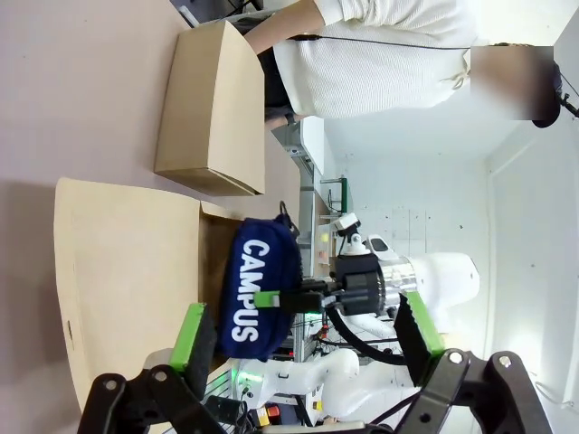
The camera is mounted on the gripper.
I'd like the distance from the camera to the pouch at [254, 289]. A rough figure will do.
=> I'd say 46 centimetres.
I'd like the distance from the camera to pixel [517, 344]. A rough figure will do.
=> I'd say 240 centimetres.
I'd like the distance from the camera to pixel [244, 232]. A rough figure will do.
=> I'd say 46 centimetres.
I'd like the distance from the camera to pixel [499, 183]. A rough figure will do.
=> I'd say 310 centimetres.
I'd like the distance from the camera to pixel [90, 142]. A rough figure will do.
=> I'd say 31 centimetres.
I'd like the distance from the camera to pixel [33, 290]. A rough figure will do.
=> I'd say 24 centimetres.
